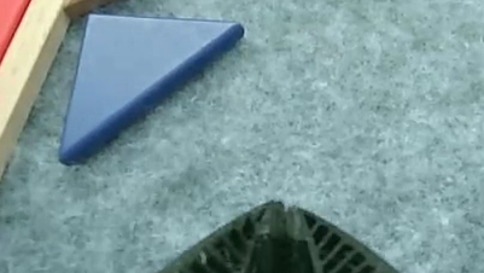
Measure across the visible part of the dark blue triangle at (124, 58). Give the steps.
Actual size ≈ 3.5 cm
Endpoints: (90, 14), (159, 103)
Size in the image = √((159 − 90)² + (103 − 14)²) = 113 px
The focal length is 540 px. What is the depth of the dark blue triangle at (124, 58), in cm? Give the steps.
Depth = focal length × actual size / size in the image = 540 × 3.5 / 113 = 16.7 cm
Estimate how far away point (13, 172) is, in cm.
15.7
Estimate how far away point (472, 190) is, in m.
0.161
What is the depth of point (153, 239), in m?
0.152
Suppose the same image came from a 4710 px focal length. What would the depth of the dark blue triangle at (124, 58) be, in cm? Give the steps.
Depth = focal length × actual size / size in the image = 4710 × 3.5 / 113 = 145.9 cm
